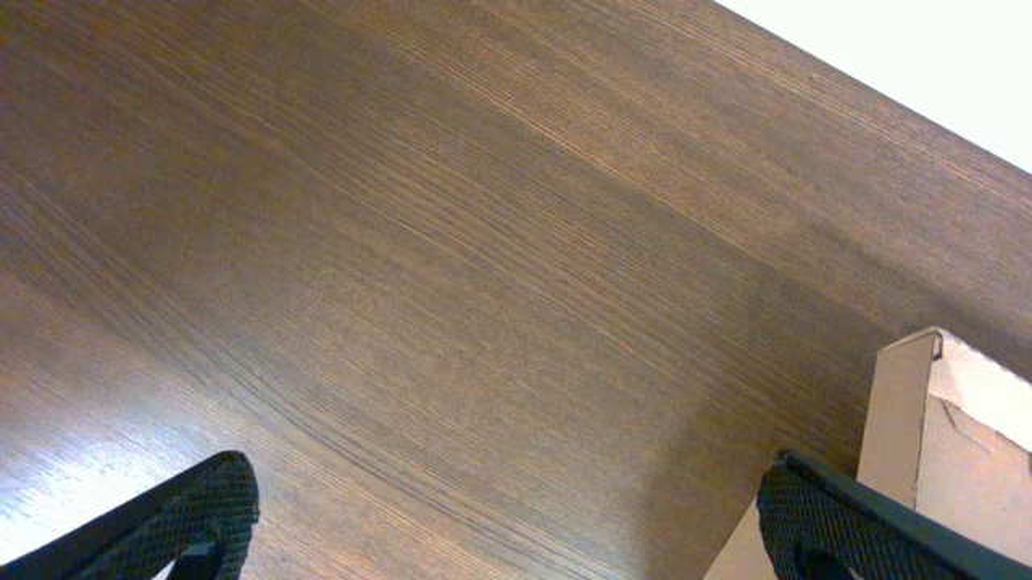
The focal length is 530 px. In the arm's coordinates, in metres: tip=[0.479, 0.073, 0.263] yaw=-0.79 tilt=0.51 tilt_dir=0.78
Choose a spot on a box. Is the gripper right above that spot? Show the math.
Box: pixel (947, 427)
Going straight down, the gripper lands at: (516, 358)
Gap right in the picture ≈ 0.266 m
Gap up in the picture ≈ -0.036 m
Picture right, in the arm's axes = (cos(yaw), sin(yaw)) = (cos(-0.79), sin(-0.79)) = (0.704, -0.710)
Picture up, in the arm's axes = (-sin(yaw), cos(yaw)) = (0.710, 0.704)
Move = gap right × picture right + gap up × picture up = 0.266 × (0.704, -0.710) + (-0.036) × (0.710, 0.704) = (0.162, -0.214) m
New position = tip + move = (0.479, 0.073) + (0.162, -0.214) = (0.641, -0.141) m
Length of the move = √(0.162² + (-0.214)²) = 0.268 m
Lined up (within 0.02 m)? 0.268 ≥ 0.02, so no
